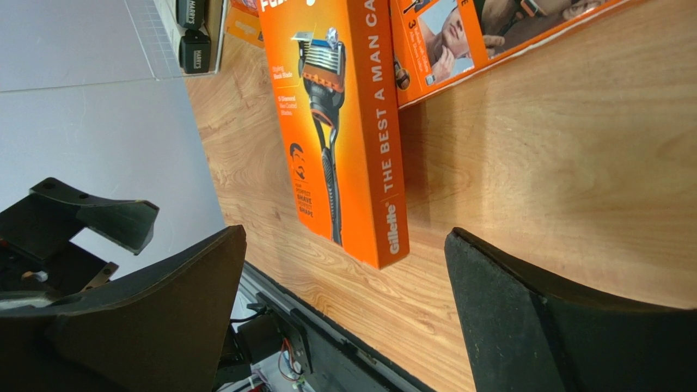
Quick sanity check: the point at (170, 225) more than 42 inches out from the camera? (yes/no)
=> No.
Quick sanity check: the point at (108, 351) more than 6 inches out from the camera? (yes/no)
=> No.
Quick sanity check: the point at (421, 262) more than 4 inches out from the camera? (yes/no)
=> Yes.
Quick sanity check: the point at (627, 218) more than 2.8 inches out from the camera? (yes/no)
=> Yes.
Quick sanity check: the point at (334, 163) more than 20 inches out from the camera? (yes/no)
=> No.
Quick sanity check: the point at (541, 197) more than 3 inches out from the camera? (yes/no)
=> Yes.
